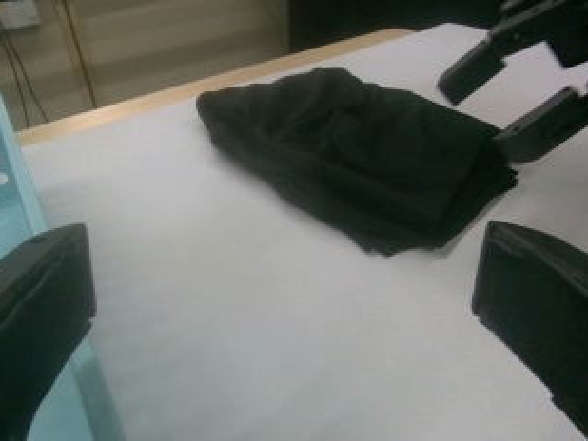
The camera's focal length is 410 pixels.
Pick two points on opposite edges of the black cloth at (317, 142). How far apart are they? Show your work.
Real span ≈ 23.9 cm
Opposite edges: (201, 95), (480, 208)
Apparent span = √((480 − 201)² + (208 − 95)²) = 301 px
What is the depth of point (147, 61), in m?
1.533
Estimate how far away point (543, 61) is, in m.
0.475
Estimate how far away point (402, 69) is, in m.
0.489
